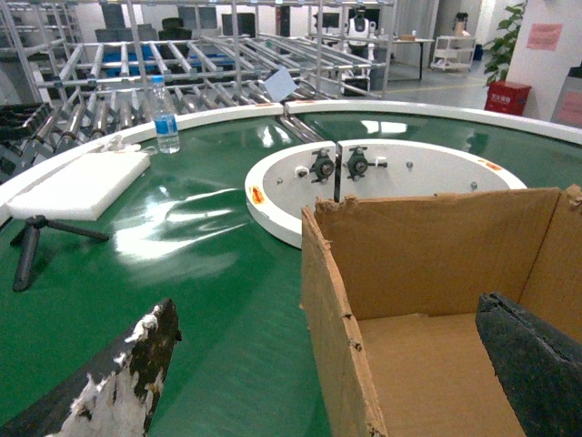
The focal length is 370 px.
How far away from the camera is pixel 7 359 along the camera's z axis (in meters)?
0.47

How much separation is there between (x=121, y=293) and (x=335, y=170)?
0.69 meters

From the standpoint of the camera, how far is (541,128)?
125.4cm

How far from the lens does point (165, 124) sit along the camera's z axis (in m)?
1.04

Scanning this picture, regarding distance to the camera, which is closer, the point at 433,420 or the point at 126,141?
the point at 433,420

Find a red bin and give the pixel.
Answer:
(507, 96)

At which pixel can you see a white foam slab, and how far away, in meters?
[81, 182], 0.839 meters

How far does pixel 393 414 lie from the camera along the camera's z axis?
389mm

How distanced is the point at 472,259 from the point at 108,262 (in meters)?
0.58

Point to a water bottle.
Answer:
[165, 116]

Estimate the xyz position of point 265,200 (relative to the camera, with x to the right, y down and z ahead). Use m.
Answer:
(-0.068, -0.053, 0.753)

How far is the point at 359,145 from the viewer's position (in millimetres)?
1074

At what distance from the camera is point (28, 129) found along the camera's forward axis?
1.25 metres

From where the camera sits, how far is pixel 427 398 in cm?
40.7

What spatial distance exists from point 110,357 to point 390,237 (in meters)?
0.39

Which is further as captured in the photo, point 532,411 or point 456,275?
point 456,275

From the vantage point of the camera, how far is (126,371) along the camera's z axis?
7.4 cm

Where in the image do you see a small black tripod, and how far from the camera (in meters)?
[32, 241], 0.604 meters

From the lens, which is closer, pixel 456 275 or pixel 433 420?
pixel 433 420

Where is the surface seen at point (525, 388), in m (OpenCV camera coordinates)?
(0.052, 0.038, 0.084)

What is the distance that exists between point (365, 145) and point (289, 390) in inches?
31.75
